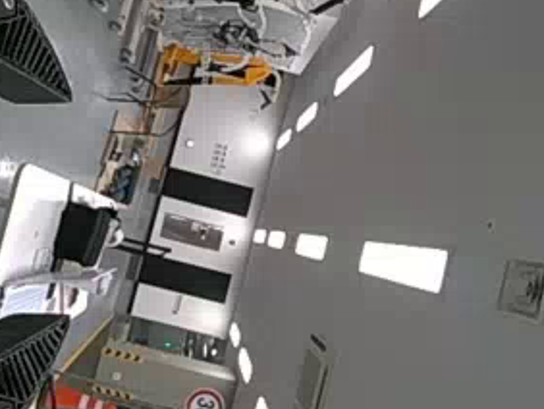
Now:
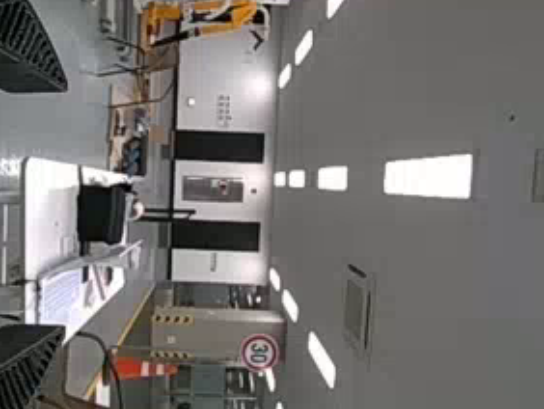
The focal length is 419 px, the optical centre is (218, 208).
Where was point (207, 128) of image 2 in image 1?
[199, 171]
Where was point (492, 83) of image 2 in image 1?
[476, 189]
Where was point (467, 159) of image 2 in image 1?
[443, 255]
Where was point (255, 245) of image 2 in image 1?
[222, 296]
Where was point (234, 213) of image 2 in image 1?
[208, 259]
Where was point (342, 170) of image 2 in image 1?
[322, 240]
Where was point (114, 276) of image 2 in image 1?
[78, 299]
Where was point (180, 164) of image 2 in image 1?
[165, 201]
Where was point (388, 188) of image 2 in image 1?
[363, 267]
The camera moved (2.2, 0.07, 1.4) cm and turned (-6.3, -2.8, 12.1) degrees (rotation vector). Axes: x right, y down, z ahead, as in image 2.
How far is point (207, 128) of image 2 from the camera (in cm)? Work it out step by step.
Same point in image 1: (199, 171)
Lens distortion: small
Without the rotation = (199, 171) rotated by (6.3, 2.8, -12.1) degrees = (207, 127)
Disparity in y = 127 − 128 = -1 px, too small to triangulate
Depth by eye ≈ 873.3 cm
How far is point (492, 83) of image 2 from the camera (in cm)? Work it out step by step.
Same point in image 1: (476, 189)
Lens distortion: small
Without the rotation = (476, 189) rotated by (6.3, 2.8, -12.1) degrees = (495, 82)
Disparity in x = 495 − 492 = 3 px, too small to triangulate
Depth by eye ≈ 228.3 cm
